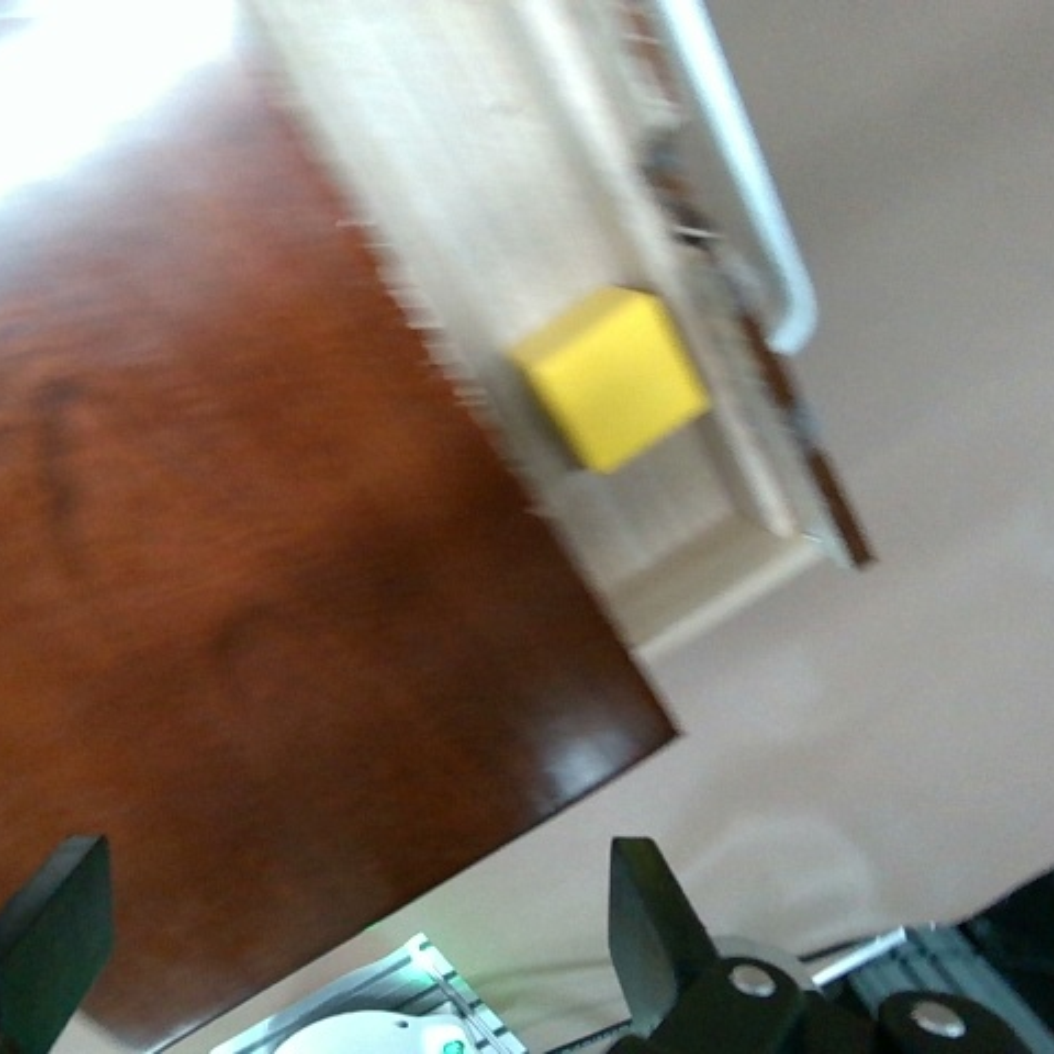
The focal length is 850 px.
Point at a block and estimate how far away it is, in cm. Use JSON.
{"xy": [611, 378], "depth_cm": 30.9}
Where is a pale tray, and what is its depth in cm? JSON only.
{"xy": [455, 108], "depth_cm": 31.0}
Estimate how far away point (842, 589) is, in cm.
56.0
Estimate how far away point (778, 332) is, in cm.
33.1
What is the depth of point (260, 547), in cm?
26.9
